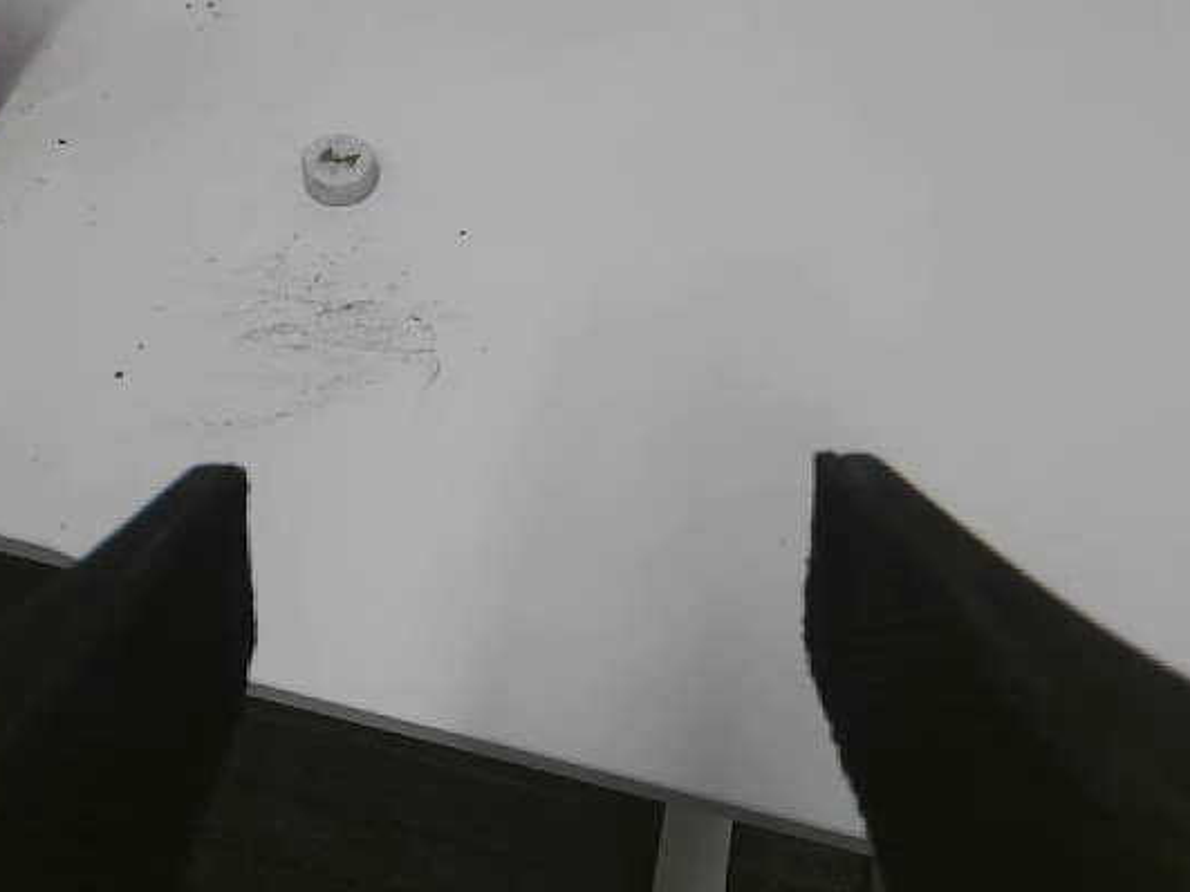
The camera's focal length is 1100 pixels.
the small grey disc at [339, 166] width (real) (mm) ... 31
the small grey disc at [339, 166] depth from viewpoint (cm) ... 44.6
